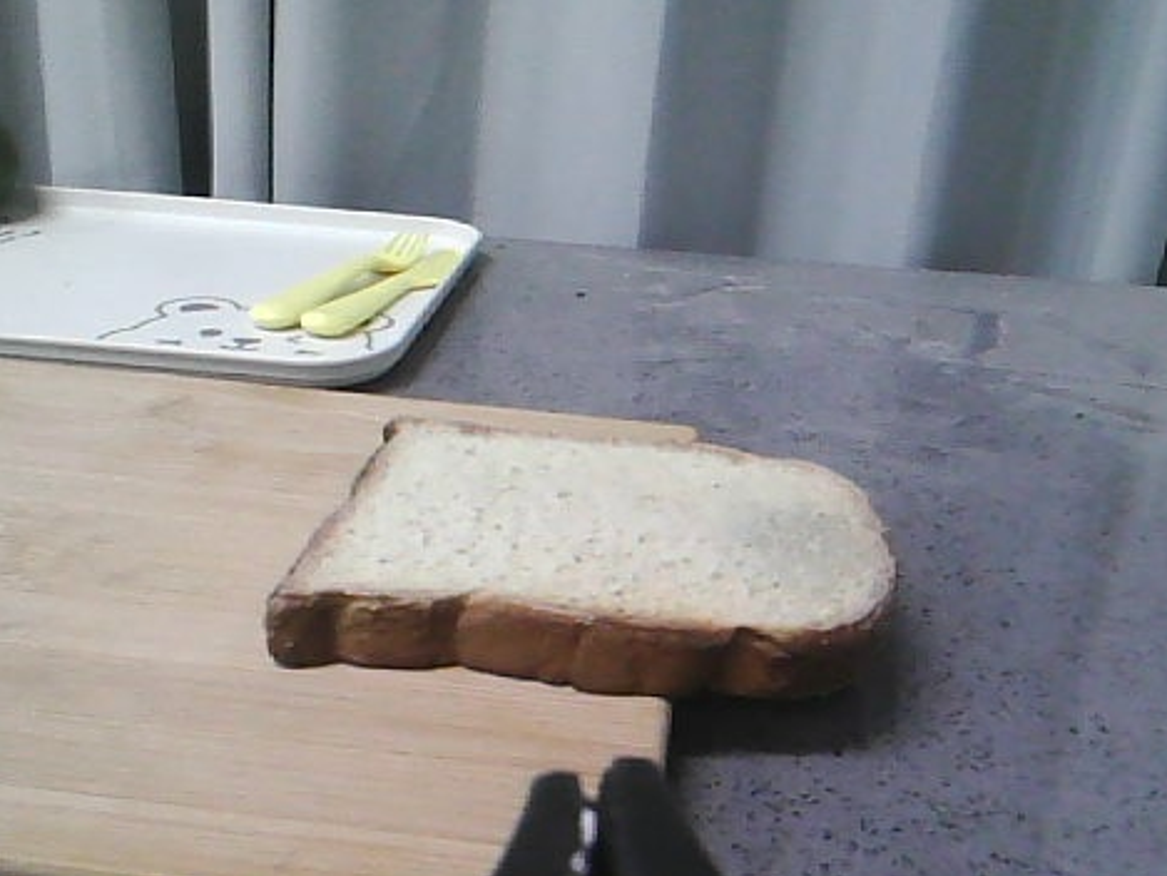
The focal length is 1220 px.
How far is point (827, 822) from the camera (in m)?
0.26
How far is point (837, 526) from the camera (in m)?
0.31
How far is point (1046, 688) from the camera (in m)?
0.31
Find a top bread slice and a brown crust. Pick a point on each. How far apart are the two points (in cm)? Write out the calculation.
Top bread slice: pixel (600, 566), depth ≈ 28.5 cm
Brown crust: pixel (600, 653), depth ≈ 26.2 cm
Gap in the image plane ≈ 1.8 cm
Depth gap = 28.5 - 26.2 = 2.3 cm
Straight-line distance = √(gap in the image plane² + depth gap²) = √(1.8² + 2.3²) = 2.9 cm
